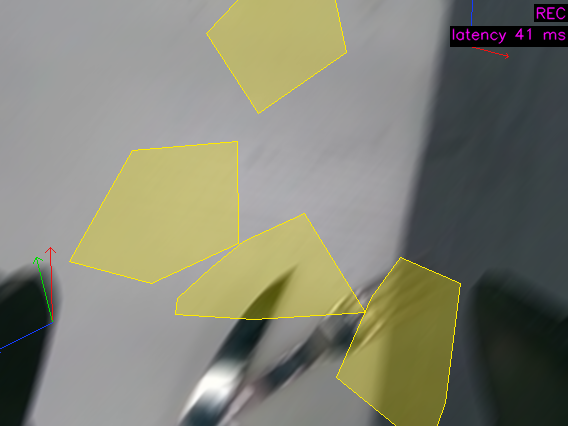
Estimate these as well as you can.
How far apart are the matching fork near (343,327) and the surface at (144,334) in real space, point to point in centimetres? Roughly 10.0 centimetres
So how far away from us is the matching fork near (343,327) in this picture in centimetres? Roughly 35.1 centimetres
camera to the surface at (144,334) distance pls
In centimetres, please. Roughly 35.8 centimetres
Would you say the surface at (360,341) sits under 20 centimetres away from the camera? No
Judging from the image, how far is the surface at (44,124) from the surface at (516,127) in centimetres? Roughly 24.2 centimetres
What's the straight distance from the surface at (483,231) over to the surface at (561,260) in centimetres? Roughly 4.0 centimetres
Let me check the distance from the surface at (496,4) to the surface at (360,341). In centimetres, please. Roughly 18.3 centimetres
